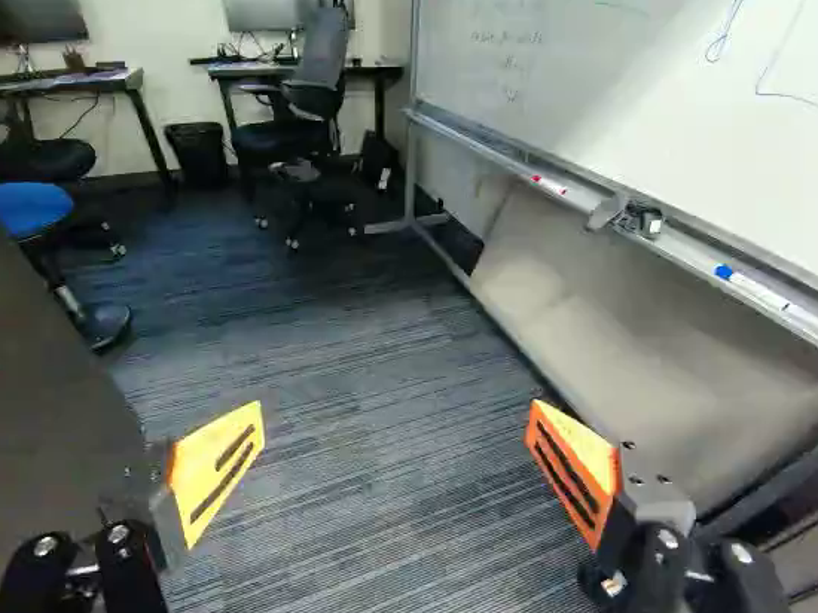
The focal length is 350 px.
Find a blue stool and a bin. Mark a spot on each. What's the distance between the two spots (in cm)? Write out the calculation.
Blue stool: pixel (30, 210), depth ≈ 105.7 cm
Bin: pixel (197, 153), depth ≈ 248.4 cm
Offset in the image plane ≈ 91.3 cm
Depth offset = 248.4 - 105.7 = 142.7 cm
Distance = sqrt(offset in the image plane^2 + depth offset^2) = sqrt(91.3^2 + 142.7^2) = 169.4 cm
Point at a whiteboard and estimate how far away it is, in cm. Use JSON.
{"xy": [643, 78], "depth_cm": 70.5}
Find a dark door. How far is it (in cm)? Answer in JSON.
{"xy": [5, 347], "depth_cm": 58.5}
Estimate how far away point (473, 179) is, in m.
1.833
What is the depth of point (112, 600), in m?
0.086
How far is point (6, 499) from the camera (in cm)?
49.5
